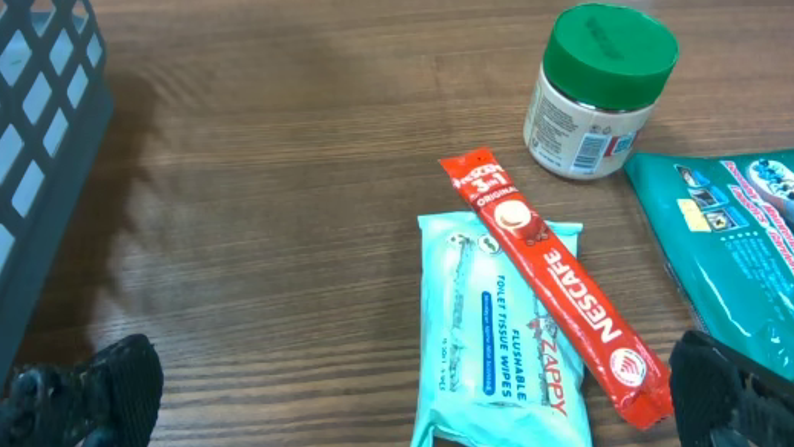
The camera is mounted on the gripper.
Operator: Scanning this photo from bottom to top, which do you reach first, the red stick packet at (632, 374) or the green-lidded jar? Answer in JSON.
Robot: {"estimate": "the red stick packet"}
Operator: If the red stick packet at (632, 374) and the mint wipes packet at (502, 406) swapped places, would the red stick packet at (632, 374) end up farther right in the picture? Answer in JSON.
Robot: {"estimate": "no"}
Operator: If a level laser beam moves downward across the image from its top, which of the mint wipes packet at (502, 406) or the green-lidded jar does it cross first? Answer in JSON.
Robot: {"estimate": "the green-lidded jar"}
Operator: Is the x-value of the mint wipes packet at (502, 406) larger than that of the red stick packet at (632, 374) in the image? Answer in JSON.
Robot: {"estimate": "no"}
Operator: Suppose the photo fades out column by column, beginning on the right. Is the green-lidded jar gone before the middle of the picture? Answer in JSON.
Robot: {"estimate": "yes"}
Operator: Drag the green-lidded jar horizontally toward the nearest side edge of the frame. Which of its sides is at the back, left or right? Answer in JSON.
Robot: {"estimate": "left"}
